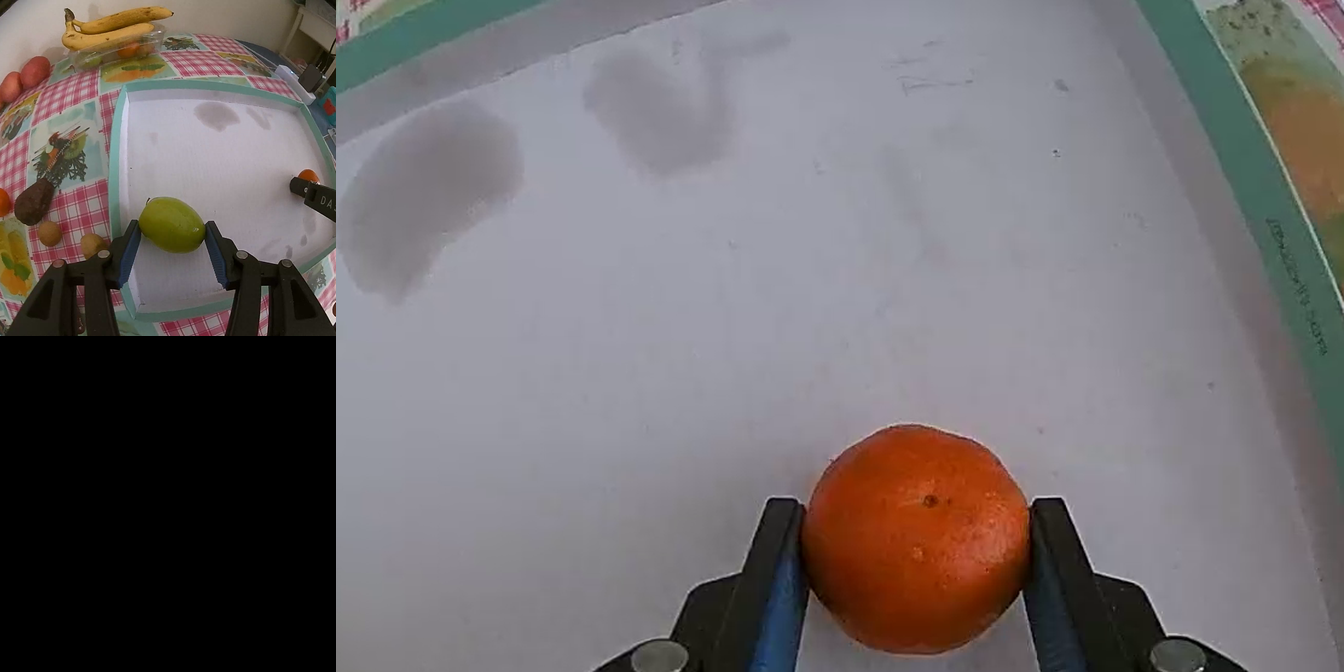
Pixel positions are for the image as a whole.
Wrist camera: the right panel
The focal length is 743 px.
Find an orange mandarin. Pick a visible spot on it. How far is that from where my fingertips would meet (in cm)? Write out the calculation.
Where the fingertips would meet: at (914, 534), depth ≈ 12.9 cm
Orange mandarin: at (918, 539), depth ≈ 10.0 cm
Ahead = object depth - fingertip depth = 10.0 - 12.9 = -2.9 cm
Right of the fingertips ≈ 0.0 cm
Down from the fingertips ≈ -0.8 cm
Total distance = sqrt(ahead^2 + right^2 + down^2) = sqrt((-2.9)^2 + 0.0^2 + (-0.8)^2) = 3.0 cm
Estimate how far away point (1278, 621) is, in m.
0.12
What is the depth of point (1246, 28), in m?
0.16
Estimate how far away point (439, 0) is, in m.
0.14
